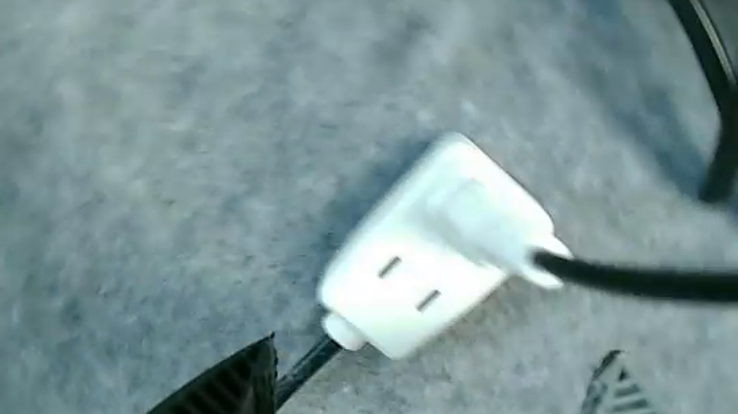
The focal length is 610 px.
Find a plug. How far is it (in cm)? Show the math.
Location: (458, 227)
Endpoints: (368, 343), (523, 188)
Size in pixels = √((523 - 368)² + (343 - 188)²) = 219 px
Actual size ≈ 6.0 cm
Distance from the camera = focal length · actual size / size in pixels = 610 · 6.0 / 219 = 16.7 cm
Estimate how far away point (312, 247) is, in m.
0.178
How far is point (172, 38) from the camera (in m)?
0.163
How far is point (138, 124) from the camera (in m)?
0.175
